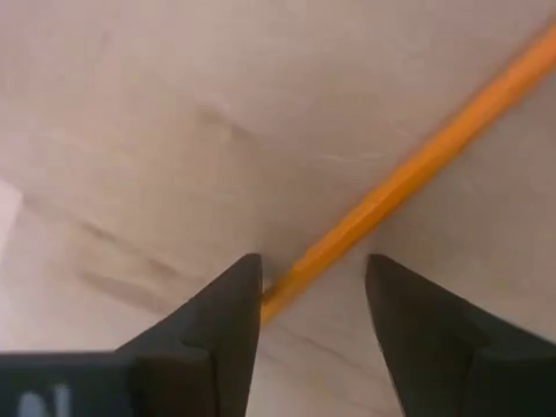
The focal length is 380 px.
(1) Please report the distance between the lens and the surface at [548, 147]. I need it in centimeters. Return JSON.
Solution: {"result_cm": 9.2}
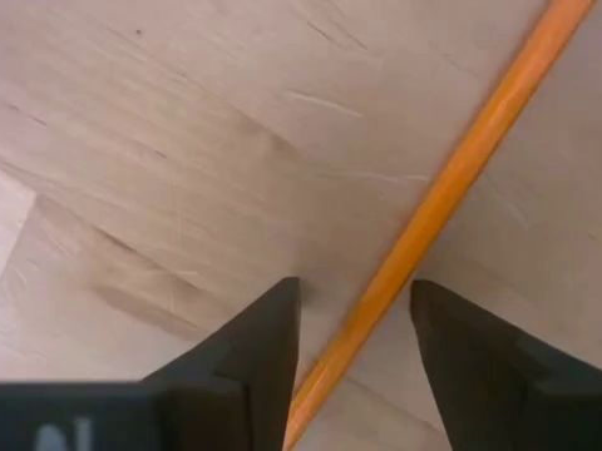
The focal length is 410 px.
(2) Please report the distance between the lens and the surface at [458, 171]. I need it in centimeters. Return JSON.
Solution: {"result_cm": 9.1}
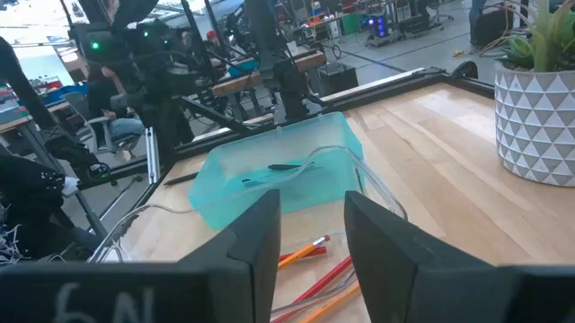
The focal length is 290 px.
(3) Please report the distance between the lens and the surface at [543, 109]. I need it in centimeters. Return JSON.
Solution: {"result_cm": 28.7}
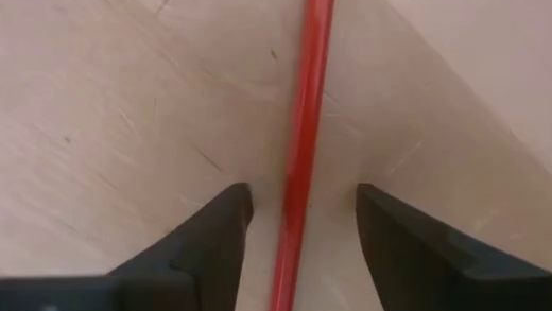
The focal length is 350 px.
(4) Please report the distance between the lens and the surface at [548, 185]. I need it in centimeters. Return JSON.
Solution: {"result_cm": 10.8}
